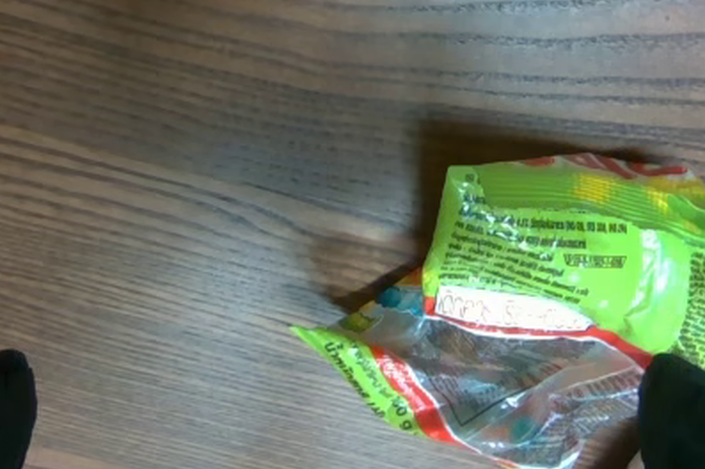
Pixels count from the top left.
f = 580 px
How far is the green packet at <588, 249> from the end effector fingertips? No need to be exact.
100 millimeters
